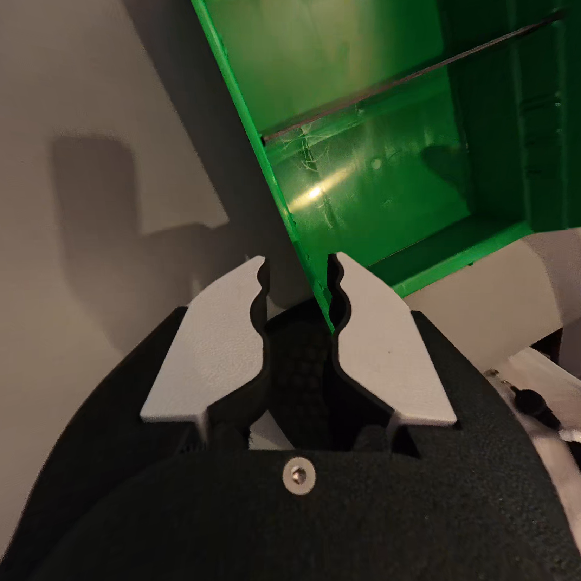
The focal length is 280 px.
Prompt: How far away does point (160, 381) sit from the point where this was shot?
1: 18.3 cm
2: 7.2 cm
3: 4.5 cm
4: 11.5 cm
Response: 2

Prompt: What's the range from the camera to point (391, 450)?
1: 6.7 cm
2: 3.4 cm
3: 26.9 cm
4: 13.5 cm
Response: 1

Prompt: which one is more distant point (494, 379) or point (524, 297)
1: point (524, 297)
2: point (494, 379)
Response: 2

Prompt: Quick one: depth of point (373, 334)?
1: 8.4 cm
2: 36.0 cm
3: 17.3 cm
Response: 1

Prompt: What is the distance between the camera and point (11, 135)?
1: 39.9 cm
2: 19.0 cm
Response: 2

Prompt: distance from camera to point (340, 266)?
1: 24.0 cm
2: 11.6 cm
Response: 2

